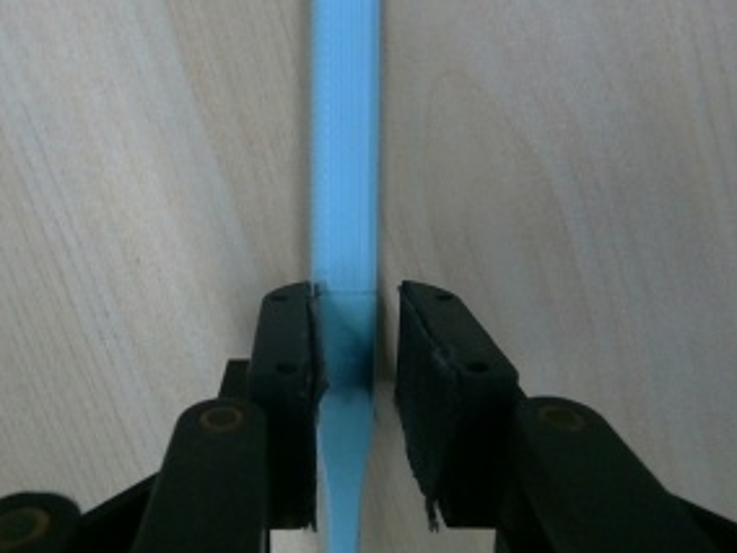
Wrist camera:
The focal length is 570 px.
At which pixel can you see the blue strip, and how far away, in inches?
(346, 133), 4.2 inches
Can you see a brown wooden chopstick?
no
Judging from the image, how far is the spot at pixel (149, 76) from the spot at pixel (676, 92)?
4.1 inches
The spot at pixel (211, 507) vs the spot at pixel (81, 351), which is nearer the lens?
the spot at pixel (211, 507)
